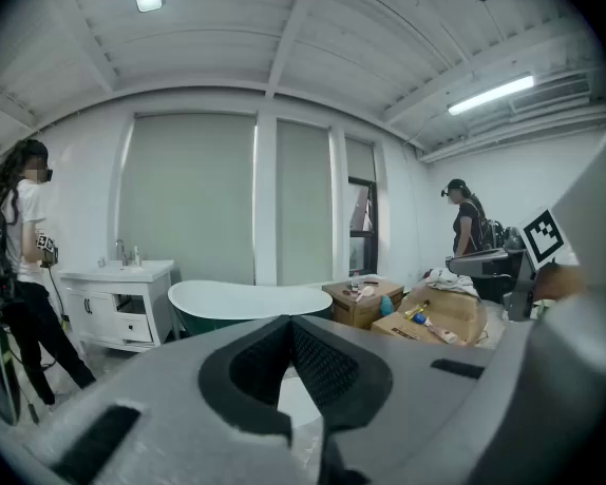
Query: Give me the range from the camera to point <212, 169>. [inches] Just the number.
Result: 57.7
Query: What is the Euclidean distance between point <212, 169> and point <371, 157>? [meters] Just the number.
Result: 2.352
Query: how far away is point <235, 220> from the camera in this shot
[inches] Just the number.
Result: 62.6
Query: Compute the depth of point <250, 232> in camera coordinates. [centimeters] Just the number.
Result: 165.6
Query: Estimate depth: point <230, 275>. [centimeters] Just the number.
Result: 158.3
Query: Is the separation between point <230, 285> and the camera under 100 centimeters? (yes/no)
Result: no
